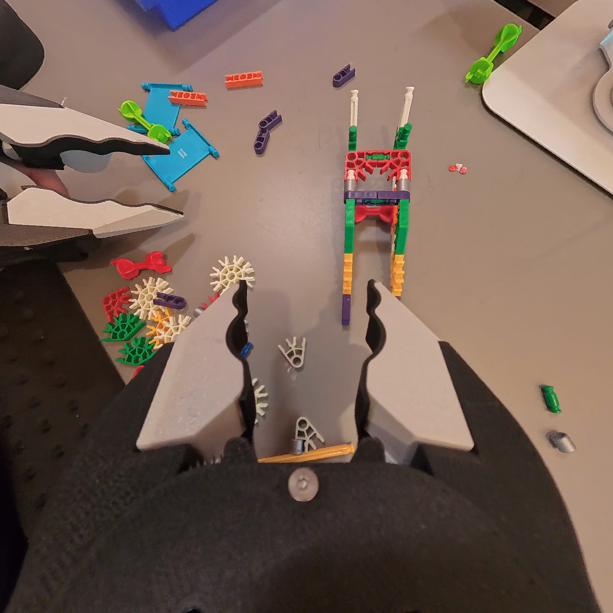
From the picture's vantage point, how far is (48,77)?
29.4cm

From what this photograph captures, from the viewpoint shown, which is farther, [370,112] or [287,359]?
[370,112]

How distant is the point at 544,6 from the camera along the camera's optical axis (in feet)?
0.826

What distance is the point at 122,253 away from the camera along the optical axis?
0.239m

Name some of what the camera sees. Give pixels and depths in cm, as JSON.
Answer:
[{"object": "loose grey connector", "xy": [293, 353], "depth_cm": 20.6}, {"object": "grey table", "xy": [481, 298], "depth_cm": 20.2}]

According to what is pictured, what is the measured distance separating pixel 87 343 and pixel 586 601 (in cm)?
28.4

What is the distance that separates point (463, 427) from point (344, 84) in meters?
0.316

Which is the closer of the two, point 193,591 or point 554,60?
point 193,591

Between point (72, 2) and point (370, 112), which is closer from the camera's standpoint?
point (370, 112)

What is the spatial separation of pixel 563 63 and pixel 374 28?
178 mm

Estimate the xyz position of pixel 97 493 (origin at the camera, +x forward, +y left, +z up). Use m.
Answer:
(0.051, 0.042, -0.037)

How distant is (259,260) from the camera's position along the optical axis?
22.6 centimetres

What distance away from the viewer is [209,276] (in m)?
0.227

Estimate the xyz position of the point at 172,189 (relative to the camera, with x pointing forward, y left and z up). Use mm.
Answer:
(245, 128, 111)

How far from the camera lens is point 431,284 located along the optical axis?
0.208 meters

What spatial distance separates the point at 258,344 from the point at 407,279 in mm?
133

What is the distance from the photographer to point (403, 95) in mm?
248

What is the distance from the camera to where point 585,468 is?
172 mm
